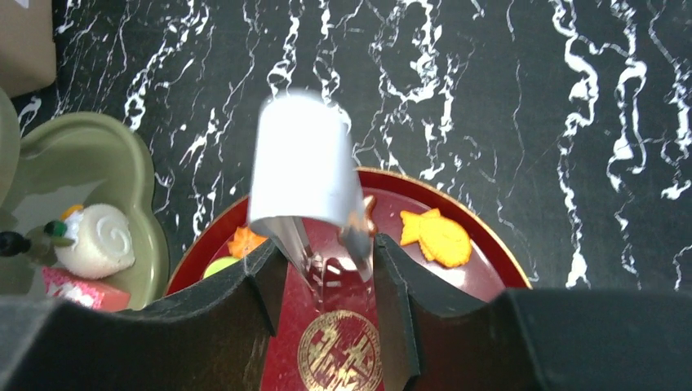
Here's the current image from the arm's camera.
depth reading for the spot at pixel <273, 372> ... 0.283 m
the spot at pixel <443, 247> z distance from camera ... 0.273 m
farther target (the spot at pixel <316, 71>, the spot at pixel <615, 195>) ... The spot at pixel <316, 71>
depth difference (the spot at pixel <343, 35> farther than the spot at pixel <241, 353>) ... 0.277 m
